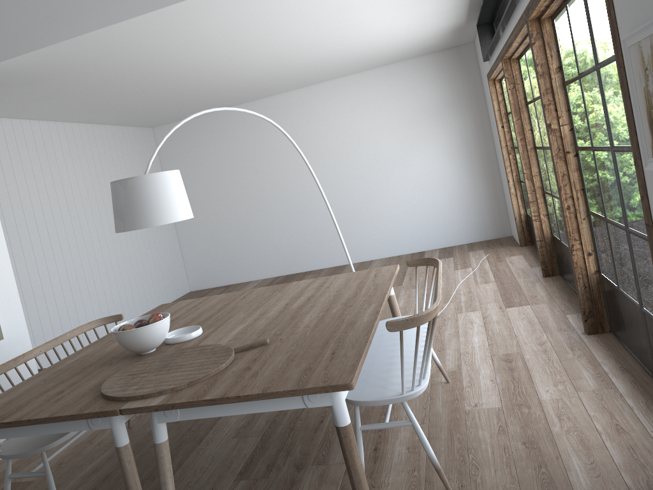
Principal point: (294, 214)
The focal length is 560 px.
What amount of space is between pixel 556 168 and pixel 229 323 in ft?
7.88

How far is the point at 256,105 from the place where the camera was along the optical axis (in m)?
8.95

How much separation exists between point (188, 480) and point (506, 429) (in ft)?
5.60

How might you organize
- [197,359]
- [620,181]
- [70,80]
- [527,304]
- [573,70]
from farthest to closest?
[70,80], [527,304], [573,70], [620,181], [197,359]

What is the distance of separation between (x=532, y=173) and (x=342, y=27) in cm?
235

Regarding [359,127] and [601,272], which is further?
[359,127]

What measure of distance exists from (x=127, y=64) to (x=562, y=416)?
4450 millimetres

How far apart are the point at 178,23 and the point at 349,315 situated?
9.07ft

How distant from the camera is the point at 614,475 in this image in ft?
7.61

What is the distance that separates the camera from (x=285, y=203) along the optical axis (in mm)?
9013

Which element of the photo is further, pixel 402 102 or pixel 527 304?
pixel 402 102

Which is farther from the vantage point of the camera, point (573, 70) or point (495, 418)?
point (573, 70)

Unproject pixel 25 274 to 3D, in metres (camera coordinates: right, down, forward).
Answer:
(-2.92, 0.65, 6.15)

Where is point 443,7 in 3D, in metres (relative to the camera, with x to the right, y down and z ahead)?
(1.51, -2.09, 5.71)

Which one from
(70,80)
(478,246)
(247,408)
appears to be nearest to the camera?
(247,408)

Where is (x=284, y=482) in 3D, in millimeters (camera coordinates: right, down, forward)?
(-42, 1345, 2838)

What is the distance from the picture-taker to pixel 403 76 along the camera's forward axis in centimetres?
832

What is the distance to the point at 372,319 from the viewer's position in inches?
105

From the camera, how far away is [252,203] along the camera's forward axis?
916cm

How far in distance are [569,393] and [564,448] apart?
58 centimetres

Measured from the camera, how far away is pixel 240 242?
30.5 ft

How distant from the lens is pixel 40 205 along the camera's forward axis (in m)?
6.56

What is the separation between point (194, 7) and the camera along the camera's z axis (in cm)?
408
